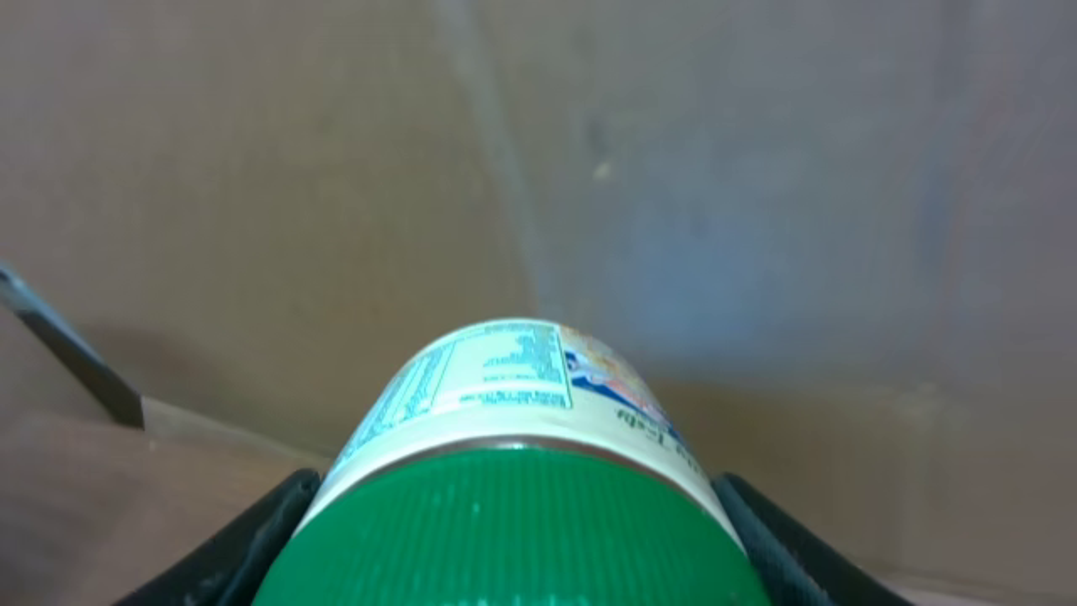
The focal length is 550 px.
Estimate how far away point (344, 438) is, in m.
0.408
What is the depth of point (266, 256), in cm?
30.3
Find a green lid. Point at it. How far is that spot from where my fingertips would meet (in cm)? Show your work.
Where the fingertips would meet: at (532, 501), depth: about 9.5 cm
Green lid: at (488, 527), depth: about 6.0 cm
Forward = object depth - fingertip depth = 6.0 - 9.5 = -3.5 cm
Right of the fingertips: about -0.5 cm
Down from the fingertips: about -1.0 cm
Total distance = sqrt(forward^2 + right^2 + down^2) = sqrt((-3.5)^2 + (-0.5)^2 + (-1.0)^2) = 3.7 cm
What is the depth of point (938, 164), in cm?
15.1
